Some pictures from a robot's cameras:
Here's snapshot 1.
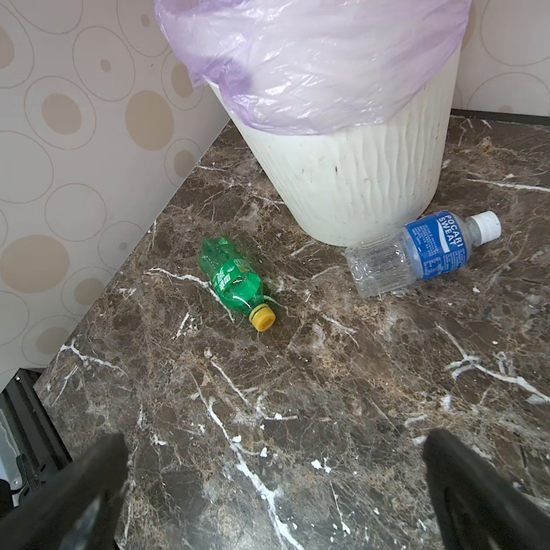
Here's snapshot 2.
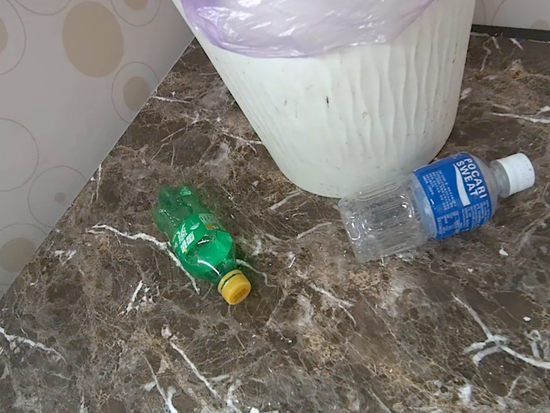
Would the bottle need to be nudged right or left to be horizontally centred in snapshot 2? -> left
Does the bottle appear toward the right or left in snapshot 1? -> right
